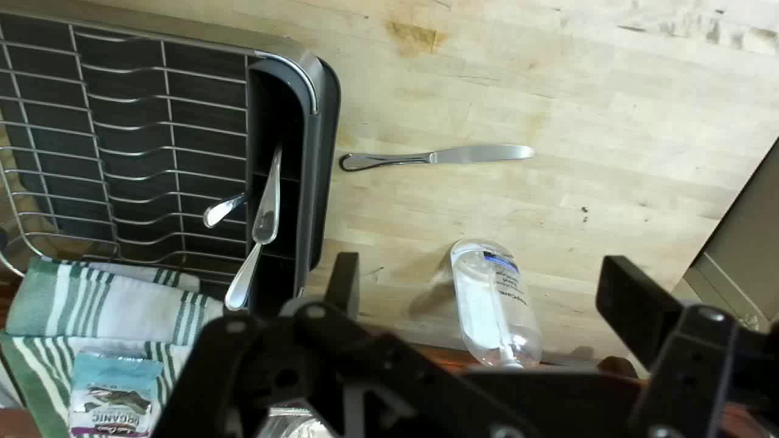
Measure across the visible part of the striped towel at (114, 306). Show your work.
Actual size ≈ 8.7 cm
Opposite edges: (113, 337), (117, 264)
Size in pixels = sqrt((117 - 113)^2 + (337 - 264)^2) = 73 px
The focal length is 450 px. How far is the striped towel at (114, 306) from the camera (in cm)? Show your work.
Distance = focal length * actual size / size in pixels = 450 * 8.7 / 73 = 53.6 cm
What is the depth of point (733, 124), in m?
0.54
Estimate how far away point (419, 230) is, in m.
0.64
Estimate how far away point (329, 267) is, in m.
0.68
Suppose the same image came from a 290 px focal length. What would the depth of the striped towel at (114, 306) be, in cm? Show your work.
Distance = focal length * actual size / size in pixels = 290 * 8.7 / 73 = 34.6 cm
